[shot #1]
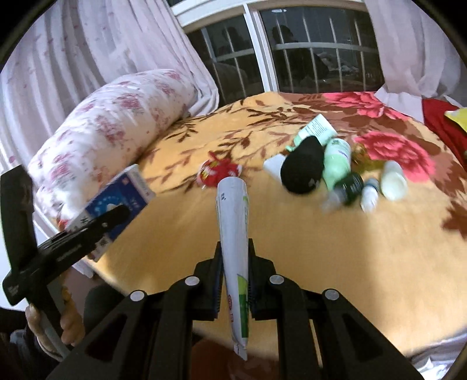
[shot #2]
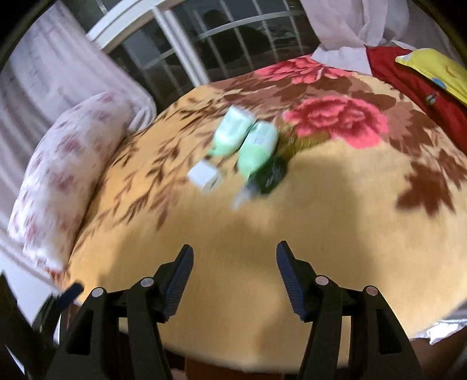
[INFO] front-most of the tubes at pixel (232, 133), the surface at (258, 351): The surface at (258, 351).
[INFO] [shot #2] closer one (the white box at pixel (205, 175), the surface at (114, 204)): The white box at pixel (205, 175).
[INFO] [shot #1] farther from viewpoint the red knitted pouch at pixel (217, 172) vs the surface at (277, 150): The surface at (277, 150).
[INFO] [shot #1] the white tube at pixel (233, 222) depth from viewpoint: 11 cm.
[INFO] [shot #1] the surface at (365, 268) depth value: 12 cm.
